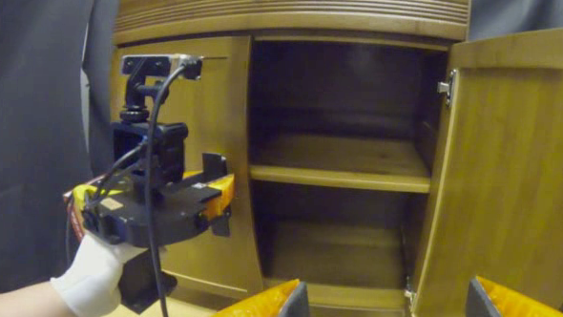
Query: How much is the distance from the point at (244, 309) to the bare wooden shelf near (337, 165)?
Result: 405 mm
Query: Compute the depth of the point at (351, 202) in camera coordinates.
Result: 796 mm
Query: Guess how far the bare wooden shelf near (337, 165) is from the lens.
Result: 502 mm
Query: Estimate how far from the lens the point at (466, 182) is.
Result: 308 mm
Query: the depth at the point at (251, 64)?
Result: 426 mm
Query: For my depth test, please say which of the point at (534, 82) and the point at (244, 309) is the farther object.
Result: the point at (534, 82)
